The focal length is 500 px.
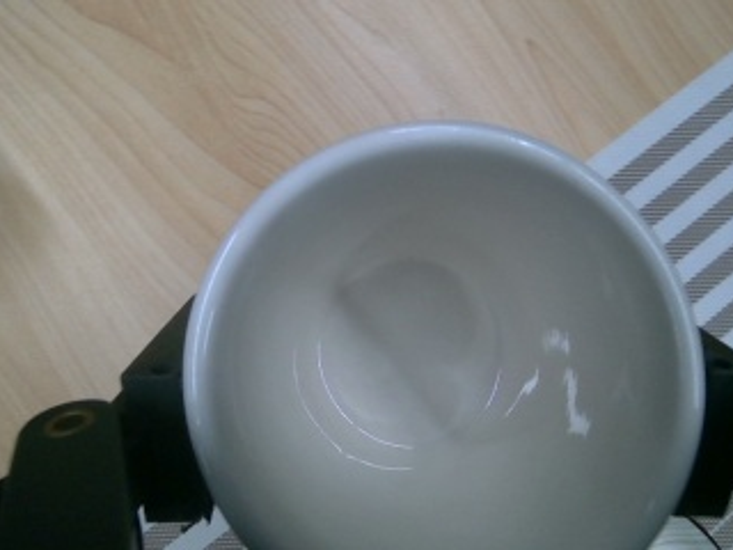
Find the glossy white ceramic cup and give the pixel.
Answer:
(447, 344)

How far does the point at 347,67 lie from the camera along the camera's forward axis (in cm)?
25.2

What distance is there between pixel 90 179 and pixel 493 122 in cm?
20.2

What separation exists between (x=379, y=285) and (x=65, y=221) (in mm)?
205

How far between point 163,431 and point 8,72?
10.01 inches

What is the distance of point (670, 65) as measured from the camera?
266 mm

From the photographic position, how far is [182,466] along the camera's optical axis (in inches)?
2.73

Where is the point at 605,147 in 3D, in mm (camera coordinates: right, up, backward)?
(126, 67, -260)

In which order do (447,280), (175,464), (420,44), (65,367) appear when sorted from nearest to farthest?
(175,464) < (447,280) < (65,367) < (420,44)

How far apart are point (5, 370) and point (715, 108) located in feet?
1.254

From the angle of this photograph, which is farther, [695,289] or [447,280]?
[695,289]

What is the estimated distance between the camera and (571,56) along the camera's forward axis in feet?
0.861

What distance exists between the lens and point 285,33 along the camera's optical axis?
0.251 m

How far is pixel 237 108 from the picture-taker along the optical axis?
247 mm

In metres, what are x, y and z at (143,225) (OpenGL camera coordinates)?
(-0.107, 0.024, -0.239)

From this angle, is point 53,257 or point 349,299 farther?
point 53,257

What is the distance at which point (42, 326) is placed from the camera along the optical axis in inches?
9.14

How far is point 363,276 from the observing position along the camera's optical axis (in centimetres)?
9.5
